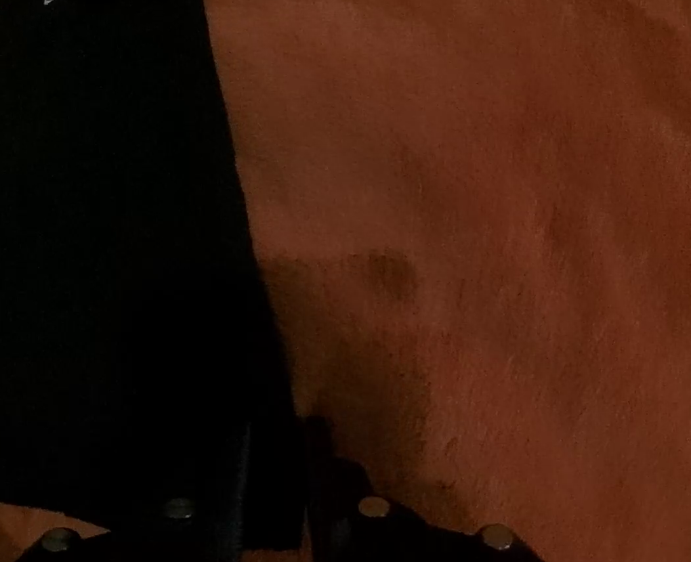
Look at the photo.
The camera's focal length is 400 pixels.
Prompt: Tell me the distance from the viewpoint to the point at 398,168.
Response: approx. 13.0 cm

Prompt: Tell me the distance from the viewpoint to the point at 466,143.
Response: approx. 13.2 cm

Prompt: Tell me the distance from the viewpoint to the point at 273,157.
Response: approx. 13.5 cm

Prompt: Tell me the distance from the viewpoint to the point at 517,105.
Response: approx. 13.4 cm

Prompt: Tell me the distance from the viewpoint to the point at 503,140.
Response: approx. 13.3 cm

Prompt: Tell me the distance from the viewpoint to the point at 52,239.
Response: approx. 12.2 cm

